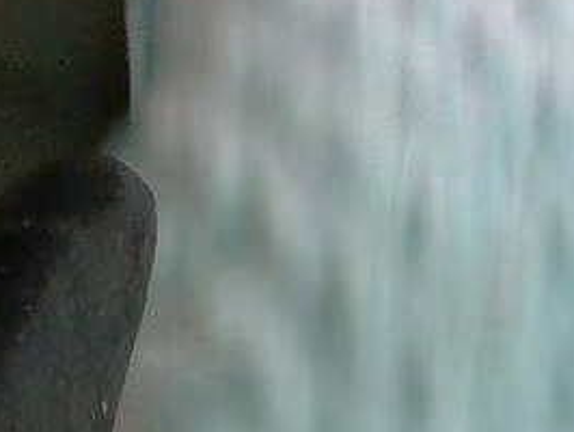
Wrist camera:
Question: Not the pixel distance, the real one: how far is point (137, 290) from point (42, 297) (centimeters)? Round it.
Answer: Around 3 cm.

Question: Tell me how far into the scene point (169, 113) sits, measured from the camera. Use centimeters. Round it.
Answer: The camera is 19 cm from point (169, 113).

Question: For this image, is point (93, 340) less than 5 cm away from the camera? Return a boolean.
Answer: False

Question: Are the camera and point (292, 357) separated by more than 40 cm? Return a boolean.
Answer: False

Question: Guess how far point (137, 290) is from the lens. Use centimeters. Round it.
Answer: Around 10 cm.

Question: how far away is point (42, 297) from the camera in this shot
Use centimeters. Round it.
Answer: Estimated at 8 cm.

